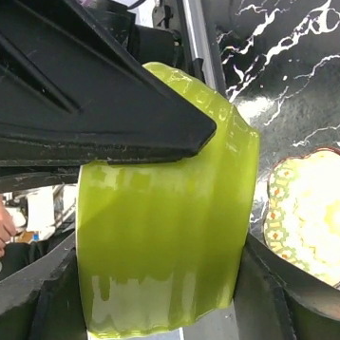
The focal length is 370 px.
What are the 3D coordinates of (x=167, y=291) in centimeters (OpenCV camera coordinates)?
(-0.1, 3.6, 10.9)

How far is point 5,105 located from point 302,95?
0.284m

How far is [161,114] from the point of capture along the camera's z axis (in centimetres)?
9.7

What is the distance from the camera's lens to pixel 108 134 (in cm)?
9.0

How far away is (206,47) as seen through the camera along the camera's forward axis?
17.73 inches

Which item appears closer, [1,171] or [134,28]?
[1,171]

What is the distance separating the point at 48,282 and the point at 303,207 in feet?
0.831

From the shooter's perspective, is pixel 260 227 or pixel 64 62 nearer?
pixel 64 62

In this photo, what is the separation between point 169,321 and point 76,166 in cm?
5.6

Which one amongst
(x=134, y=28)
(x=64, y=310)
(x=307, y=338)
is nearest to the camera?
(x=307, y=338)

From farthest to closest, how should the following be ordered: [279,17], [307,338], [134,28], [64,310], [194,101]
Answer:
[134,28] → [279,17] → [194,101] → [64,310] → [307,338]

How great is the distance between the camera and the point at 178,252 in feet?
0.344

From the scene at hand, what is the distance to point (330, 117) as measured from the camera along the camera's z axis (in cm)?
29.6

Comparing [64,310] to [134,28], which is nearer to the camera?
[64,310]

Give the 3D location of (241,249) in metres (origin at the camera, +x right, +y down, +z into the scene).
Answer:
(0.022, 0.025, 0.115)

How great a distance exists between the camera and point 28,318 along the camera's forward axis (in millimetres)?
70

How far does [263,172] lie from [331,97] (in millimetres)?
95

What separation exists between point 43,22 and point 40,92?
0.072 feet

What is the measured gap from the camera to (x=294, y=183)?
0.974ft

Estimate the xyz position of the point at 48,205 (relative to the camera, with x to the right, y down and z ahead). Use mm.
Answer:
(-358, 105, 1084)

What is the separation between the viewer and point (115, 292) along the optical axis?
10.8 cm

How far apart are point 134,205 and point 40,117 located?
0.033 meters

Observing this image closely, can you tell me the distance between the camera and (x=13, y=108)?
0.282ft
